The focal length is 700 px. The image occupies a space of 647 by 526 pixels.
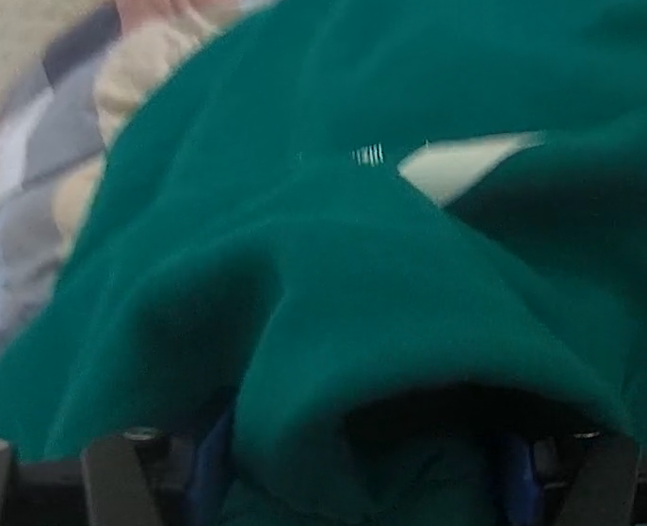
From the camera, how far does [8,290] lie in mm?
830

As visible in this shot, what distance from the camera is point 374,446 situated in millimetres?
110

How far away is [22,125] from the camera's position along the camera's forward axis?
0.982 metres

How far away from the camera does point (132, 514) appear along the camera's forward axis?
0.251 ft

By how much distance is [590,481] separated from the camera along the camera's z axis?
0.269 feet

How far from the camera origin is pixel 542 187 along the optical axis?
6.79 inches

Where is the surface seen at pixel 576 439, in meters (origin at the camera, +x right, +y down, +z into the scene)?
(0.038, 0.027, 0.098)

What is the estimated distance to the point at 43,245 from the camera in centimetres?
78.2

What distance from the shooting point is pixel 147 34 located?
83.0cm

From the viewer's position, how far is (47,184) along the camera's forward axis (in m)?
0.817
